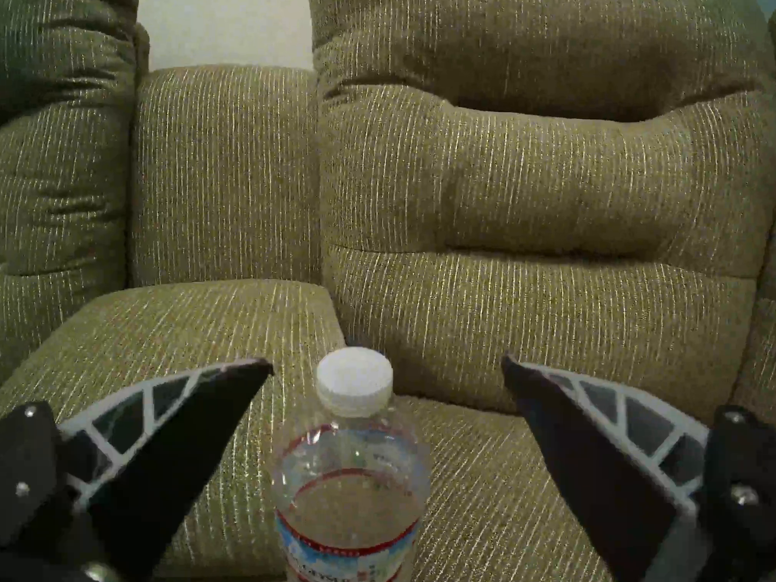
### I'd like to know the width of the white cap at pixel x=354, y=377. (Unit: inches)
1.0in, roughly.

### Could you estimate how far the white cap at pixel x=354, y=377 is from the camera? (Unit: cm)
I'd estimate 12.7cm.

